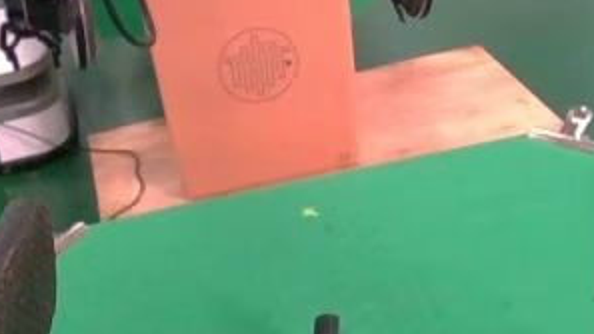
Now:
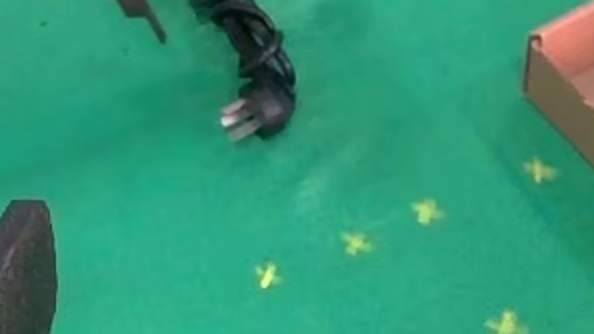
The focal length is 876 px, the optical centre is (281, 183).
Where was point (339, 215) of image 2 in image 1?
out of view
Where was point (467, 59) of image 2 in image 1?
out of view
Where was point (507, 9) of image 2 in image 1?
out of view
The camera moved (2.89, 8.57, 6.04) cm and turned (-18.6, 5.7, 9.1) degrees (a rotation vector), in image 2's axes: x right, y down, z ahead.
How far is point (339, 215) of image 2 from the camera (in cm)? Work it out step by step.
Same point in image 1: out of view, so can't triangulate
Estimated depth ≈ 49.7 cm
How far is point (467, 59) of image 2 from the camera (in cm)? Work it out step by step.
Same point in image 1: out of view, so can't triangulate
Estimated depth ≈ 55.6 cm
